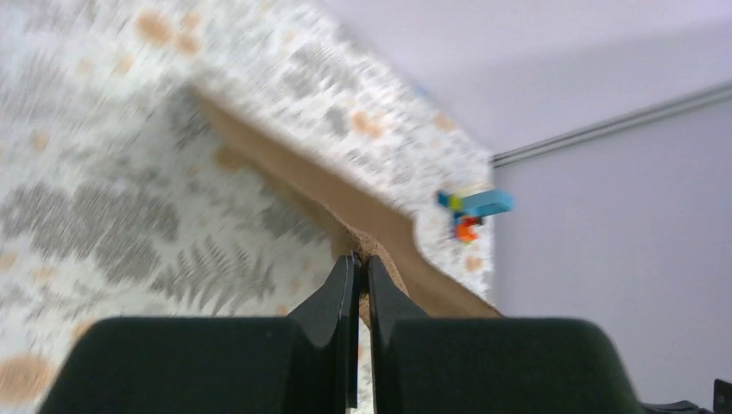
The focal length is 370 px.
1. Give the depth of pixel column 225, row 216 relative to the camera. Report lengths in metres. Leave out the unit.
0.483
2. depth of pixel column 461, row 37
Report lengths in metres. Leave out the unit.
0.724
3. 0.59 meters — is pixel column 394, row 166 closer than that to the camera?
No
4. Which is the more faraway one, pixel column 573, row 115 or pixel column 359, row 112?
pixel column 573, row 115
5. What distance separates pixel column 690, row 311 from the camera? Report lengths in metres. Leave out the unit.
0.714
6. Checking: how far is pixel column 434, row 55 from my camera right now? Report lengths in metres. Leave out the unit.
0.775
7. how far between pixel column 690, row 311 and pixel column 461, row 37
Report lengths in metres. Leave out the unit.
0.697
